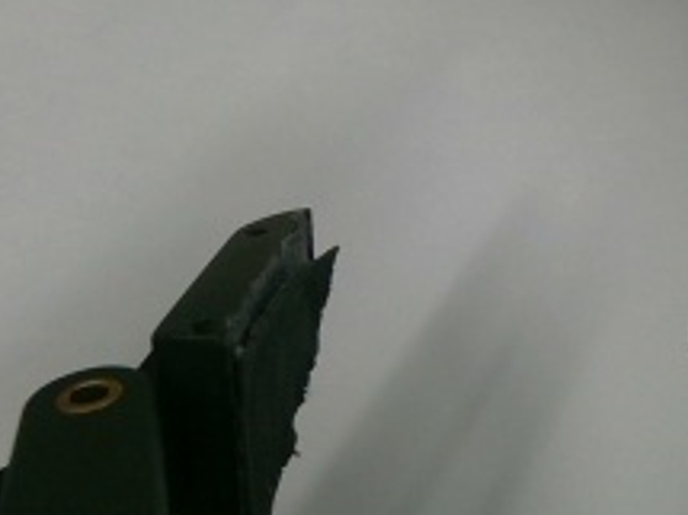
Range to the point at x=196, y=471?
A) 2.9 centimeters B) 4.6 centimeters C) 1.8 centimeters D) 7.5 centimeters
D
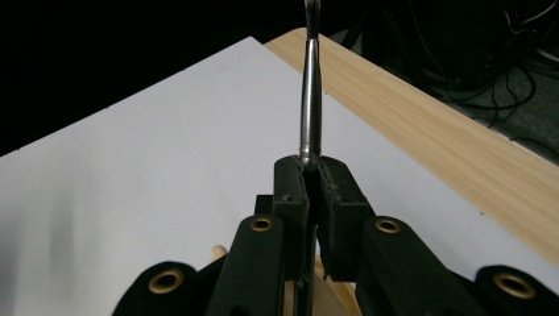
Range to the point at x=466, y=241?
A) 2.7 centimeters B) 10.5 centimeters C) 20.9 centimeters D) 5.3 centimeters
C
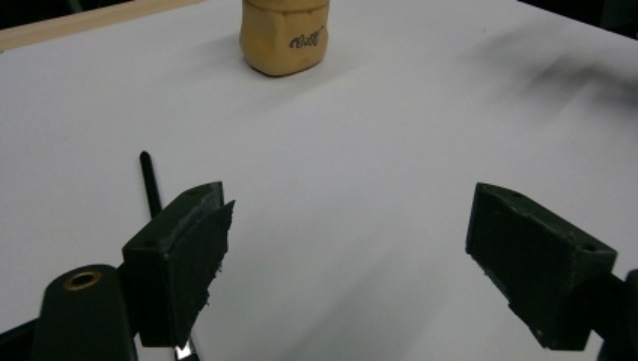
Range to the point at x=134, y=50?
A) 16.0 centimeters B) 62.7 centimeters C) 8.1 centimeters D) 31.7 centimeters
D
